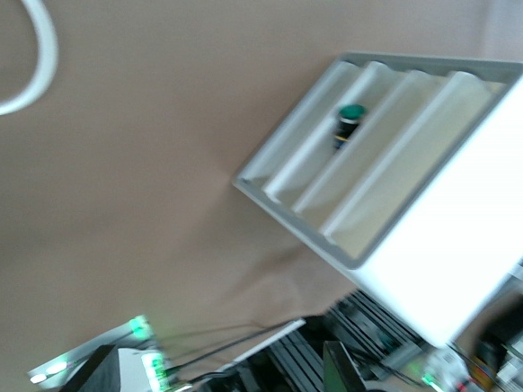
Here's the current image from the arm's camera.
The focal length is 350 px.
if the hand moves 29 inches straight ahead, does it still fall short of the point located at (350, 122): No
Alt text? Small dark item in a ridged white tray
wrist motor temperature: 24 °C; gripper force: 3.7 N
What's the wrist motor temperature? The wrist motor temperature is 24 °C.
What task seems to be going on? Perhaps picking or placing a small object
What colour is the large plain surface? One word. Brown
